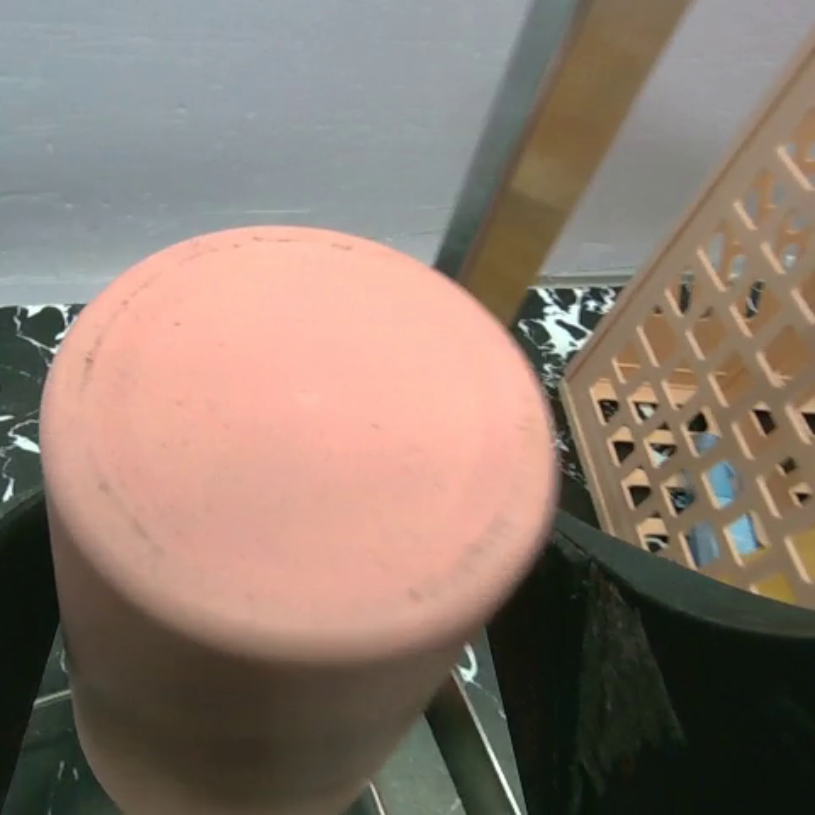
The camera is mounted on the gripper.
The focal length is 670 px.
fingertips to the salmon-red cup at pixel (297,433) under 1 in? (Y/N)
N
